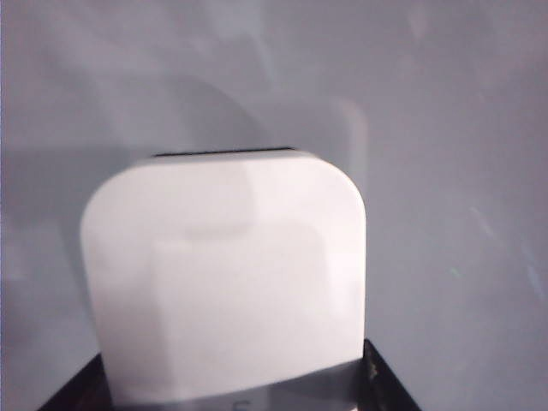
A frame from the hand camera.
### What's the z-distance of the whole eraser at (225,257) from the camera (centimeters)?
Roughly 7.9 centimeters.

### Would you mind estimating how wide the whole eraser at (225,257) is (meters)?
Roughly 0.056 meters.

